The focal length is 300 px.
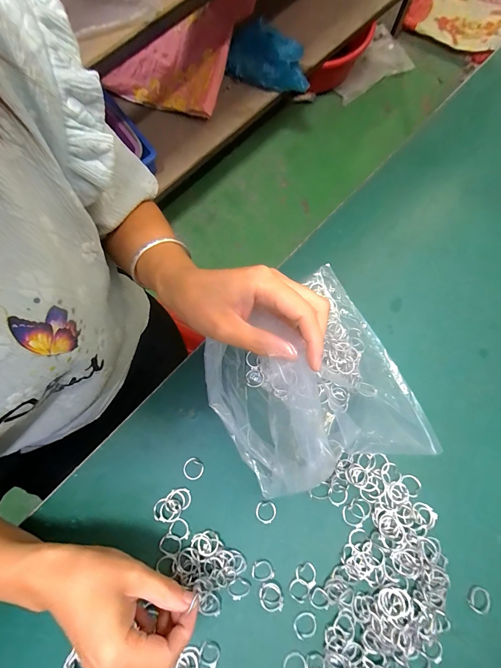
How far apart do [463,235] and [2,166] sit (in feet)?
1.453

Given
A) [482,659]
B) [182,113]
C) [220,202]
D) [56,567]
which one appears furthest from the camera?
[220,202]

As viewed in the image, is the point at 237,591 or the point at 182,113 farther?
the point at 182,113

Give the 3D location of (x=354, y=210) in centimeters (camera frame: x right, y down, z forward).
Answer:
(12.7, -15.0, 36.0)

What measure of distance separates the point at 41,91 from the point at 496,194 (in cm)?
47.3

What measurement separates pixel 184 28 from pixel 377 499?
134.6 cm

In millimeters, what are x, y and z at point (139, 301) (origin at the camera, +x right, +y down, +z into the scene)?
(-170, -50, 454)

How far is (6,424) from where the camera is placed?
0.232 meters

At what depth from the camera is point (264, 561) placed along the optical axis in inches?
11.70

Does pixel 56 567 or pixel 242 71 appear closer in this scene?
pixel 56 567

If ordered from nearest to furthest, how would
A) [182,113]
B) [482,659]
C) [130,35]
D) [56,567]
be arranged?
1. [56,567]
2. [482,659]
3. [130,35]
4. [182,113]

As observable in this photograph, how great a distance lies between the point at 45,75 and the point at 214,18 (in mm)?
1106

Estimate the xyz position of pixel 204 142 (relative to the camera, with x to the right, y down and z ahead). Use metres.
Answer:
(-0.157, -0.657, 1.018)

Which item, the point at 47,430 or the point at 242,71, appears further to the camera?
the point at 242,71

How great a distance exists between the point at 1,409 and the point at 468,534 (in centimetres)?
44.4

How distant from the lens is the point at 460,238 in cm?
36.0

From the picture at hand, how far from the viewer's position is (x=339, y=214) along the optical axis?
1.190 ft

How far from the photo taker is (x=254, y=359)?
0.329 meters

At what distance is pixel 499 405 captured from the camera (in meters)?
0.333

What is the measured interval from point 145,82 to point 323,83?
0.672 meters

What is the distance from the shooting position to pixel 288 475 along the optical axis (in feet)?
0.908

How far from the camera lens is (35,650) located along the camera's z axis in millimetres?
281

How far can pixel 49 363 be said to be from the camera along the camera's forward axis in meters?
0.227
